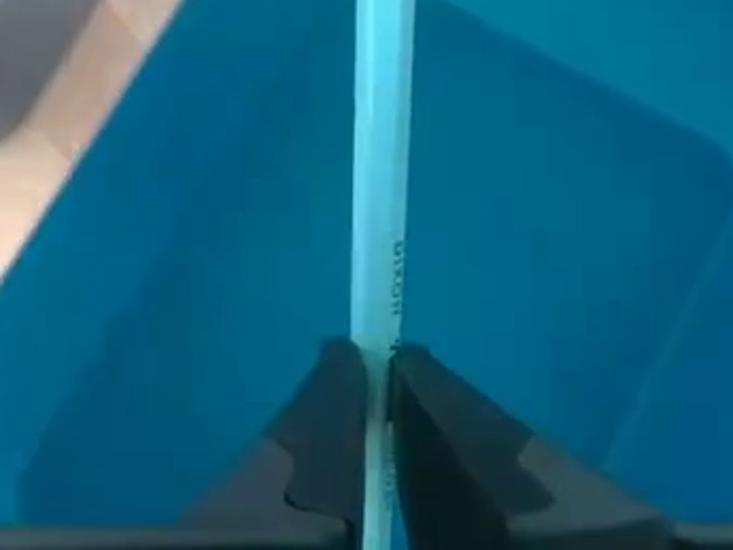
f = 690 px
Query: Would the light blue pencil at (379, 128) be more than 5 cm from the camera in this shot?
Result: Yep.
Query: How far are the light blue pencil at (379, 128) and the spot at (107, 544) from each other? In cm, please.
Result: 7.1 cm.
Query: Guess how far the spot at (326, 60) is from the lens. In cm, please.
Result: 24.6 cm.
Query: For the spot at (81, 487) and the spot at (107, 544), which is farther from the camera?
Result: The spot at (81, 487).
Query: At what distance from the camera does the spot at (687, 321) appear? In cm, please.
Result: 23.3 cm.
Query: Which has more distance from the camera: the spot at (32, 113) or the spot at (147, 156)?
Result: The spot at (32, 113).
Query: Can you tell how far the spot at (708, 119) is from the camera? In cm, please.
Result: 24.5 cm.
